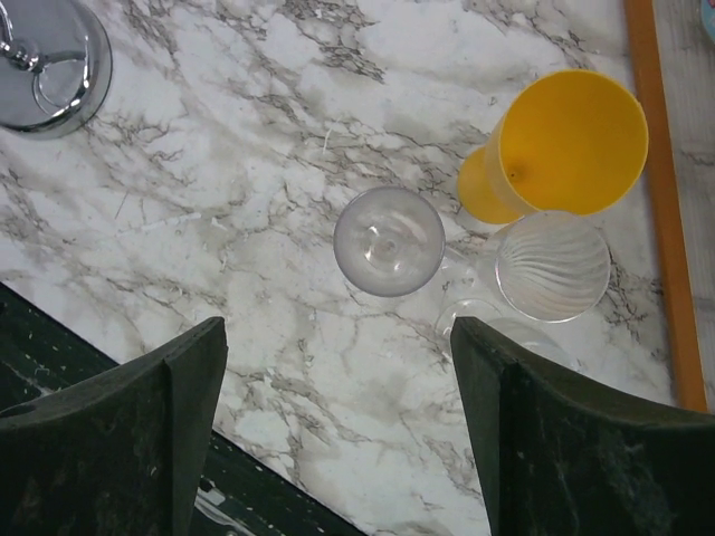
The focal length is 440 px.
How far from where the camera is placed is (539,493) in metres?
0.08

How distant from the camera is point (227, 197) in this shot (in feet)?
1.40

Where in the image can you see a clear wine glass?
[388,239]

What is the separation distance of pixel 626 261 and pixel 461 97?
215mm

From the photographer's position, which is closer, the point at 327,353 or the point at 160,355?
the point at 160,355

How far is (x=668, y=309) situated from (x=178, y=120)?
494mm

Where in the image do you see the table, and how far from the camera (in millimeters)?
[335,447], 429 millimeters

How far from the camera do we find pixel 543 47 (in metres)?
0.40

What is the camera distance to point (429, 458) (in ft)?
1.39

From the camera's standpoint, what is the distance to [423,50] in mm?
409

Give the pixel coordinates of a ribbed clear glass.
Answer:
(552, 267)

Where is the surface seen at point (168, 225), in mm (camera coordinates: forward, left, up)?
(431, 188, 44)

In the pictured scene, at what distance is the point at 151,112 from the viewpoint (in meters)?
0.43

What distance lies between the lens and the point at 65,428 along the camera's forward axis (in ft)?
0.22

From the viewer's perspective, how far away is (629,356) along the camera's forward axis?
407 millimetres

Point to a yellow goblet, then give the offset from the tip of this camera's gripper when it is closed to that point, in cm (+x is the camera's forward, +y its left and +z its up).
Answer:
[559,146], offset (14.3, -14.0, 10.1)

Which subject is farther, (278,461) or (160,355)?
(278,461)

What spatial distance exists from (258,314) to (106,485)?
1.170 ft

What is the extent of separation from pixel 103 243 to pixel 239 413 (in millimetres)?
217

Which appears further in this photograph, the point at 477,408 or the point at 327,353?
the point at 327,353

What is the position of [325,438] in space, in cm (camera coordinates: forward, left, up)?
(42.9, 3.3, -16.4)
